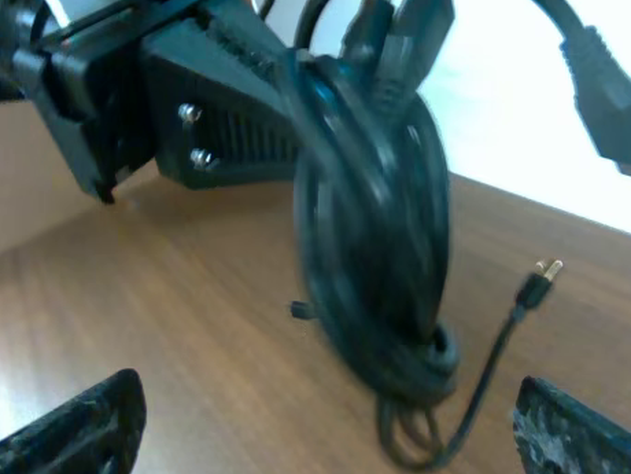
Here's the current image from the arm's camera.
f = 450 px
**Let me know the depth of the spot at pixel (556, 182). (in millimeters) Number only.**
607

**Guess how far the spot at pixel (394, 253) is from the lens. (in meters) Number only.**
0.100

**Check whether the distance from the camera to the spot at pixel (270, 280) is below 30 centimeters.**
No.

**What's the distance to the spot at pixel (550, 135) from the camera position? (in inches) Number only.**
22.9

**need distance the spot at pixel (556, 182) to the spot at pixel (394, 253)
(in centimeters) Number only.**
60.5

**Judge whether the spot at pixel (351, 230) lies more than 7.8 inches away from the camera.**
No.

